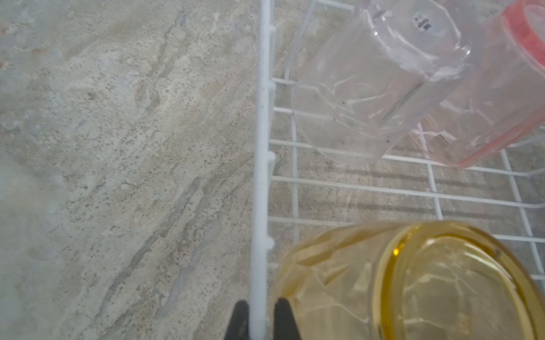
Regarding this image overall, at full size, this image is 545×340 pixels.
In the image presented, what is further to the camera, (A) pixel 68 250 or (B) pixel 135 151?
(B) pixel 135 151

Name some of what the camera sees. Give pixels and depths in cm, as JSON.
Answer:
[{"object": "upturned yellow tumbler", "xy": [437, 311], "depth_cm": 10.0}]

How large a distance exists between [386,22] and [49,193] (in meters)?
0.21

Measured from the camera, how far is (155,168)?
0.650ft

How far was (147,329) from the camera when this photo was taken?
17.0 cm

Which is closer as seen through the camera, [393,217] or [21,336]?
[21,336]

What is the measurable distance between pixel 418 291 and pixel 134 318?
15.0 cm

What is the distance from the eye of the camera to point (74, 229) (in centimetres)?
17.3

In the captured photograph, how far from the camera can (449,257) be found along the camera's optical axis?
4.12 inches

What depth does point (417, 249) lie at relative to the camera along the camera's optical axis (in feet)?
0.33

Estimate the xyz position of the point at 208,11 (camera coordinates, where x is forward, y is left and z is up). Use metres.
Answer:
(0.253, 0.058, 0.133)

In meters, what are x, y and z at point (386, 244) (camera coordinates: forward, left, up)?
(0.101, -0.037, -0.023)

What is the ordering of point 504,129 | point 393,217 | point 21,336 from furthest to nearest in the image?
point 393,217
point 504,129
point 21,336

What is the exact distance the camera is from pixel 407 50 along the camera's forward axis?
0.470 feet

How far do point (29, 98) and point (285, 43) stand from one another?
0.665 feet

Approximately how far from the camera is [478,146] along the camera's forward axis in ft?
0.70

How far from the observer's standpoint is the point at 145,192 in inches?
7.55

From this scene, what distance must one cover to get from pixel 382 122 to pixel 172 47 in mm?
170
